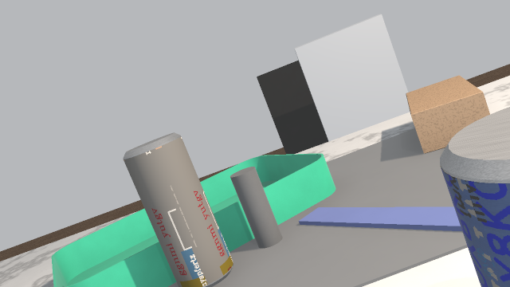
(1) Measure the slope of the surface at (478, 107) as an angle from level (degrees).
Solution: 90°
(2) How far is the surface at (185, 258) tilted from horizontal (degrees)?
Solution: 90°
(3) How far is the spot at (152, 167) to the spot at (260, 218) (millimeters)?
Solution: 115 millimetres
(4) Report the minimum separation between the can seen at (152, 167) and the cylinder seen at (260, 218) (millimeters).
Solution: 31 millimetres
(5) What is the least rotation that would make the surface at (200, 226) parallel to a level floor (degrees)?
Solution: 90°
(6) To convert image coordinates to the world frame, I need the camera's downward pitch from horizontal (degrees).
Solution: 7°
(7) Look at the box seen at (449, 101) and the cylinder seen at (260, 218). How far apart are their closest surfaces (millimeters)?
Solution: 205 millimetres
